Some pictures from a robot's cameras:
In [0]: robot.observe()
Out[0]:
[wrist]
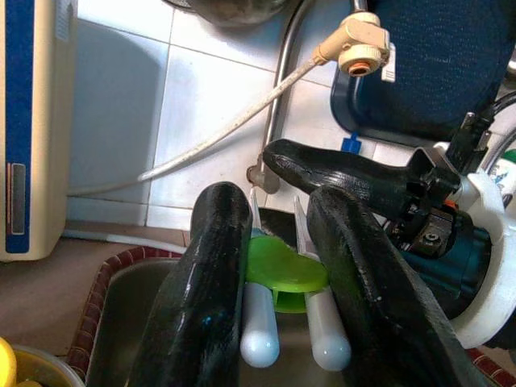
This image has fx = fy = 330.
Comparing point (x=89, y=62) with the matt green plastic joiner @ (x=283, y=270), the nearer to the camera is the matt green plastic joiner @ (x=283, y=270).
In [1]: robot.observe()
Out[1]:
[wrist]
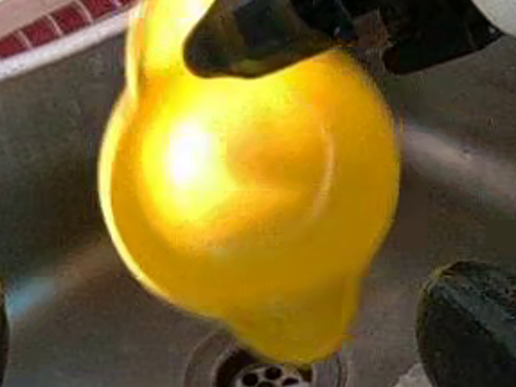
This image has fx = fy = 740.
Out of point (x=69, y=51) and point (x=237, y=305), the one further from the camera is point (x=69, y=51).
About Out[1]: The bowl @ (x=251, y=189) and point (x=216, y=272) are 3.3 centimetres apart.
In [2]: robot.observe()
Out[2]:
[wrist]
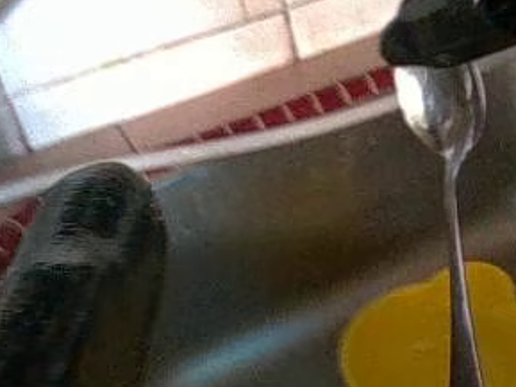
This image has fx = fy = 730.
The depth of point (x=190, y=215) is 41.4 centimetres.
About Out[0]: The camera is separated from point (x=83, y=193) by 45.8 centimetres.
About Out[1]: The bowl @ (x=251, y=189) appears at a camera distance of 26.6 centimetres.
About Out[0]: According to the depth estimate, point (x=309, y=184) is 15.2 centimetres from the camera.
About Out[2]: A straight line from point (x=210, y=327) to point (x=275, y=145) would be 12.0 centimetres long.
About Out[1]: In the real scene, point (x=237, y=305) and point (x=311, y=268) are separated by 3.0 centimetres, point to point.
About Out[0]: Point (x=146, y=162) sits 48.0 centimetres from the camera.
